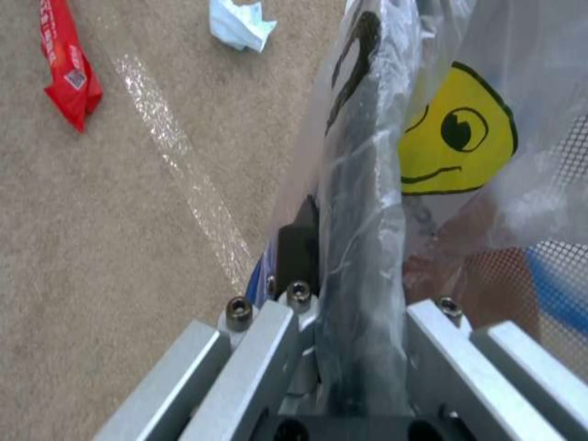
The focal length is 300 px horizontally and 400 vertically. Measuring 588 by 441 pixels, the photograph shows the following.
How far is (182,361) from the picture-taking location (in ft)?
0.238

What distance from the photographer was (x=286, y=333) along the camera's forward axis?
8.1 cm

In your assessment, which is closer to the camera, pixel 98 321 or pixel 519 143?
pixel 519 143

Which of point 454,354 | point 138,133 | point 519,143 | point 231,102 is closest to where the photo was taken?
point 454,354

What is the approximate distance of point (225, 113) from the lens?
1.555ft

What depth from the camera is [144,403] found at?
0.206 ft

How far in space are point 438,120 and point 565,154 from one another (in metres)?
0.075

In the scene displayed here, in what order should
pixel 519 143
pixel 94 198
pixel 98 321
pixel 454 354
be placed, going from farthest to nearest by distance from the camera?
pixel 94 198
pixel 98 321
pixel 519 143
pixel 454 354

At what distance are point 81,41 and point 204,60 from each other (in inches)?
7.22

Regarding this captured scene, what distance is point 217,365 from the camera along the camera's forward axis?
8.0 cm

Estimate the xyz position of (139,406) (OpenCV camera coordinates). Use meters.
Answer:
(-0.032, 0.029, 0.062)

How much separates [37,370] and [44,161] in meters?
0.202

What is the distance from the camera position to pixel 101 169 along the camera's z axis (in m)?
0.411

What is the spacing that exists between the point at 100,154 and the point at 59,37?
0.131 meters

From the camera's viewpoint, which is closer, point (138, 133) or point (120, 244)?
point (120, 244)

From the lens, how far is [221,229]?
42.6 cm

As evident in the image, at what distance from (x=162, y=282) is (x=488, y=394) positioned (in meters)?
0.395

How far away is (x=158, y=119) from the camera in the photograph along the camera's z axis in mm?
448

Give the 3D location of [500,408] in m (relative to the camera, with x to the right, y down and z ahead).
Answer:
(0.041, 0.028, 0.058)

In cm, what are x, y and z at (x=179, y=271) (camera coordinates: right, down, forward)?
(-15.3, 5.2, 40.0)

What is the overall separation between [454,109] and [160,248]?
1.224ft

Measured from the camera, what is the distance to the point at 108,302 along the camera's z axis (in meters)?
0.371

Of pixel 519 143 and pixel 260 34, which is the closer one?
pixel 519 143
